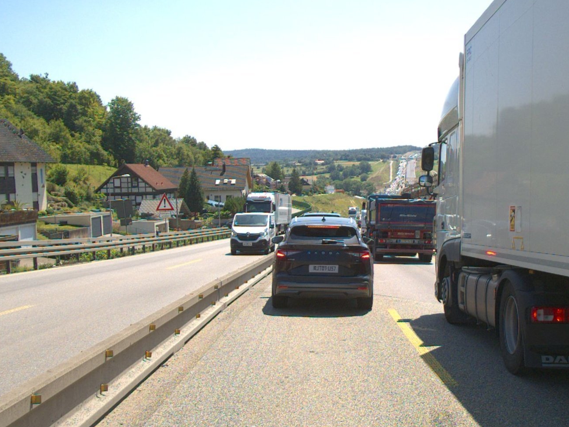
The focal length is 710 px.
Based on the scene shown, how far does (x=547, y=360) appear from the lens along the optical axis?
6.34 m

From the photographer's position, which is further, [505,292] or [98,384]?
[505,292]

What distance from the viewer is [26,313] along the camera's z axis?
11969 millimetres

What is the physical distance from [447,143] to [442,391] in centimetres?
622

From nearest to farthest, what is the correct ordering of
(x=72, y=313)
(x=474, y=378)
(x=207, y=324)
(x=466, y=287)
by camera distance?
(x=474, y=378), (x=466, y=287), (x=207, y=324), (x=72, y=313)

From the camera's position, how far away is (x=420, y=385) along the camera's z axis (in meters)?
6.66

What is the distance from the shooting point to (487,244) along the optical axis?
8312mm

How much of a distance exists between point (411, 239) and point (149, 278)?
12.5m

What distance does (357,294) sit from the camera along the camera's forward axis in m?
11.7

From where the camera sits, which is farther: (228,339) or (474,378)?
(228,339)

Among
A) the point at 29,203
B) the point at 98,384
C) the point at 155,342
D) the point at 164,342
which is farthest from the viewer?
the point at 29,203

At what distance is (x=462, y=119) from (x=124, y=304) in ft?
23.1

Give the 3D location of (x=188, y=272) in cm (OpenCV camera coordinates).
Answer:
(-296, 174, 2210)

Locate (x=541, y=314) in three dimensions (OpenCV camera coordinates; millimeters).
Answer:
(2394, 895, 6469)

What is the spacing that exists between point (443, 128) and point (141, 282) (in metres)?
9.45

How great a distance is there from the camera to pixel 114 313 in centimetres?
1217

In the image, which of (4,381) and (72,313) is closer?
(4,381)

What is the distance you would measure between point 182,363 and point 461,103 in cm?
534

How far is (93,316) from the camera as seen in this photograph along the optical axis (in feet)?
38.6

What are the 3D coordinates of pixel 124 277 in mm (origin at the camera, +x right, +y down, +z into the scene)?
(-4335, 1661, 19595)

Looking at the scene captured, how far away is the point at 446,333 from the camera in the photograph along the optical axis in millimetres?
9914

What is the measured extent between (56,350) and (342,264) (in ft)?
16.1

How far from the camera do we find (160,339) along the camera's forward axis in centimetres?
777
